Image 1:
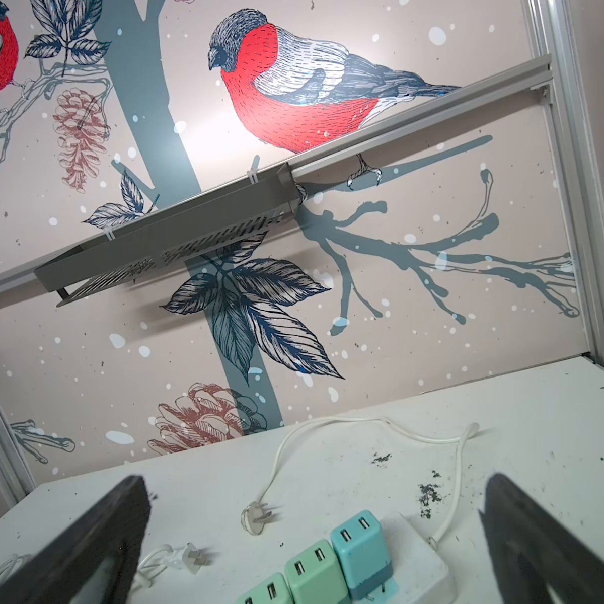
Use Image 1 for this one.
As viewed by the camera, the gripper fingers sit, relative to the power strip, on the left.
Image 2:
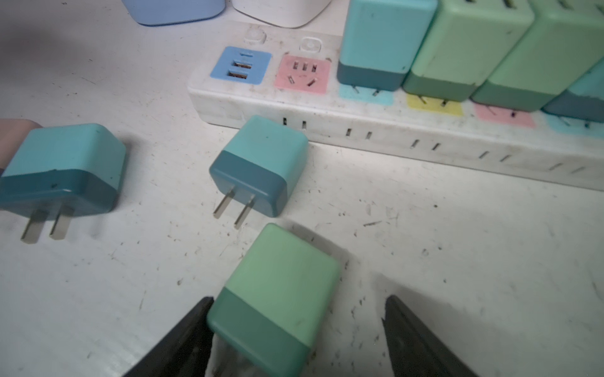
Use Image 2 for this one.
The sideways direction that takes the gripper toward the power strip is right.
